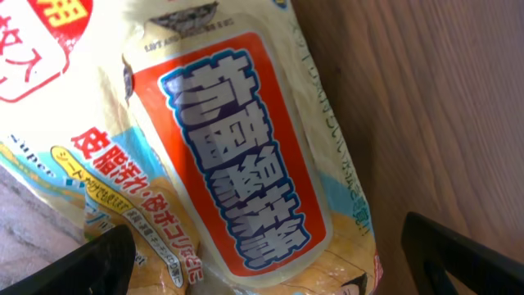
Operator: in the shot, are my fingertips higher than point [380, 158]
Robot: No.
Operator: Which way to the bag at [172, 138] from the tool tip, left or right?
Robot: Left.
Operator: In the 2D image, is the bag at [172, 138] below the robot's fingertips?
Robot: No.
